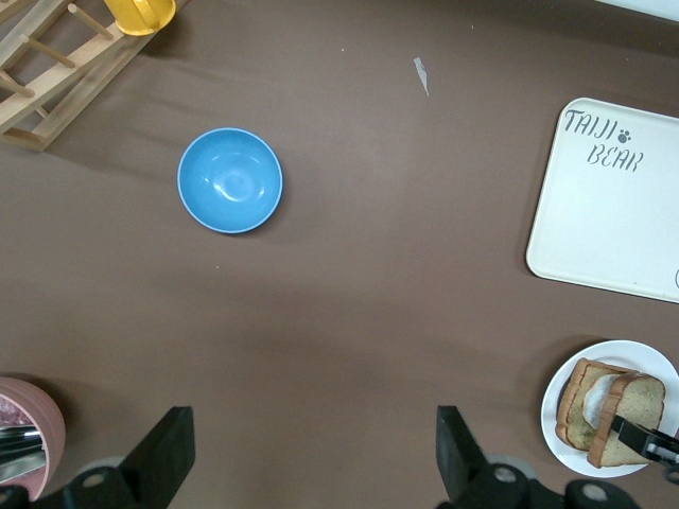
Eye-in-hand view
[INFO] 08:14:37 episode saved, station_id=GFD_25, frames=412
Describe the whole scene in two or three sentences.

A brown tabletop is seen from above, with a blue bowl, a white tray with writing on it, and a white plate holding slices of bread with something white between them. A wooden rack with a yellow mug is at the top left, and a pink container with metal items inside is at the bottom left. Black gripper parts show along the bottom and at the right edge.

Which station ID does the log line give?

GFD_25

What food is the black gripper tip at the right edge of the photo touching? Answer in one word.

Bread

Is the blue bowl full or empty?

The blue bowl is empty.

how far between pixel (470, 427) and the plate @ (550, 417)
Give it in centimeters. Leave out the unit.

11.9

What's the z-distance of the plate @ (550, 417) from the camera, in centimeters? Leave out the unit.

61.9

